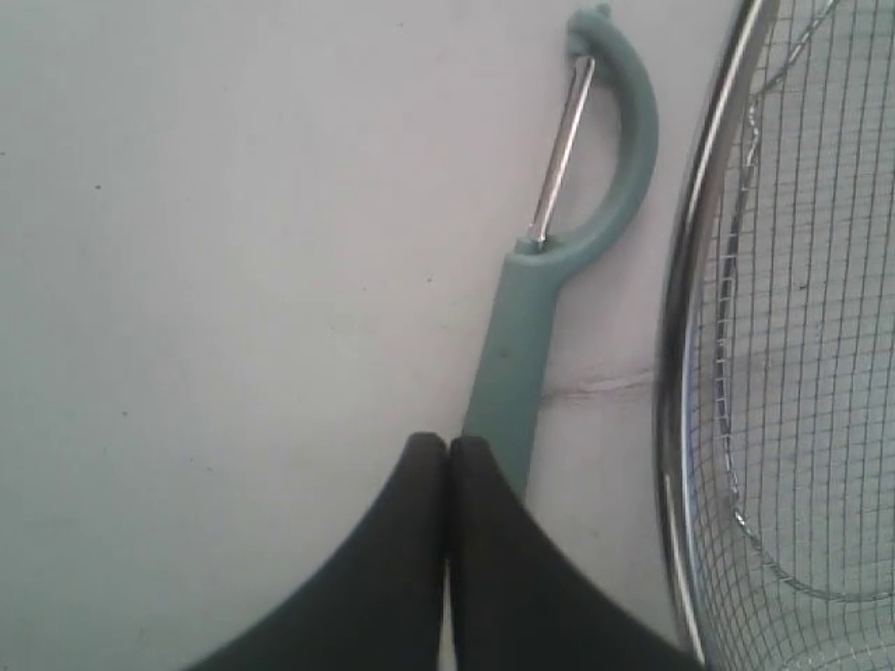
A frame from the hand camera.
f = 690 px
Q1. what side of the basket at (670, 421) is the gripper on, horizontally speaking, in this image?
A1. left

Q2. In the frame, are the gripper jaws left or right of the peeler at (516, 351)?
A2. left

